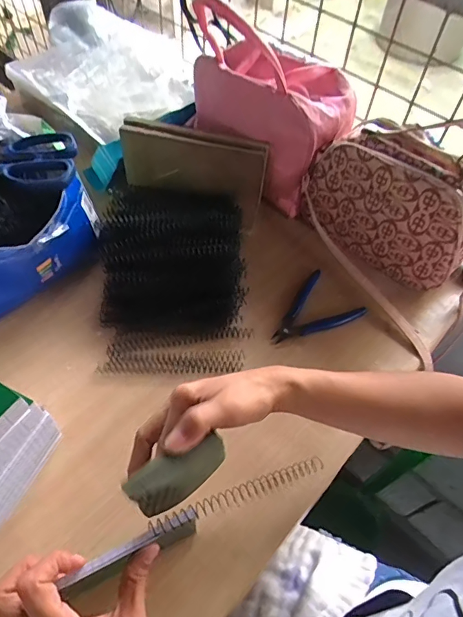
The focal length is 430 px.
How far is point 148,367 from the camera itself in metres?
0.490

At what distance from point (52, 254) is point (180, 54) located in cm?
56.2

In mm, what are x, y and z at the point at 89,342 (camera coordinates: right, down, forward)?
(-167, 40, 511)

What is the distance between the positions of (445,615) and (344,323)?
0.348 metres

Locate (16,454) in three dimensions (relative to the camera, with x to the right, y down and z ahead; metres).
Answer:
(-0.188, 0.128, 0.380)

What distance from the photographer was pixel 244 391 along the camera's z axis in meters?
0.335

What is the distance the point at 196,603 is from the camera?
0.382m

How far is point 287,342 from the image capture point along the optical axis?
0.528 meters

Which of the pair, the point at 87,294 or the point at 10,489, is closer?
the point at 10,489

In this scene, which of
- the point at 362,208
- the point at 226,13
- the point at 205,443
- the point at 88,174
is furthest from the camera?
the point at 88,174

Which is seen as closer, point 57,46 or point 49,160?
point 49,160

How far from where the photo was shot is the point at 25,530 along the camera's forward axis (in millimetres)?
392

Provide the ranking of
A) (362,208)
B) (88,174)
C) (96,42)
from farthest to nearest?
(96,42), (88,174), (362,208)

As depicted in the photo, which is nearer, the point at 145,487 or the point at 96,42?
the point at 145,487

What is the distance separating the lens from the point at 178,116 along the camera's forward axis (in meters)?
0.664

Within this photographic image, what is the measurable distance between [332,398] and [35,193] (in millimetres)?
359

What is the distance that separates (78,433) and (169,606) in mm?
181

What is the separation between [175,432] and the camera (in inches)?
11.83

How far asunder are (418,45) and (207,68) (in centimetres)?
27.1

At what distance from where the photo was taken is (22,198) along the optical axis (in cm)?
45.0

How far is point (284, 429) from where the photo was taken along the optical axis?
0.452 meters

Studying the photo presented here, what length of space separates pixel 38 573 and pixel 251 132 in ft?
1.762

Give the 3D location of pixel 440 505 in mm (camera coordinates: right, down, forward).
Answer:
(486, 459, 1014)
